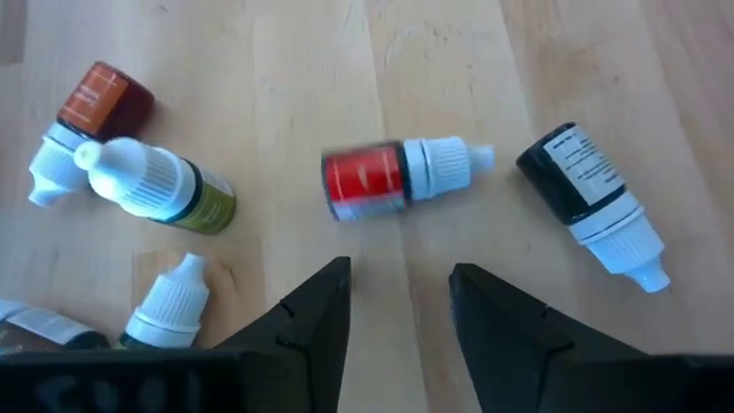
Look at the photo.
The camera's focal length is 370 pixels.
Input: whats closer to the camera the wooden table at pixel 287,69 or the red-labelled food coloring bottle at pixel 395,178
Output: the red-labelled food coloring bottle
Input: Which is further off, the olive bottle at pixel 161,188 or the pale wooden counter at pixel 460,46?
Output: the pale wooden counter
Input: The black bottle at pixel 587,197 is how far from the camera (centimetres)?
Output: 10 centimetres
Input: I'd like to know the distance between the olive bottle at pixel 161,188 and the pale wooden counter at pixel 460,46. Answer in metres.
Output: 0.11 metres
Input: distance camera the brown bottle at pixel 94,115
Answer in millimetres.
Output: 118 millimetres
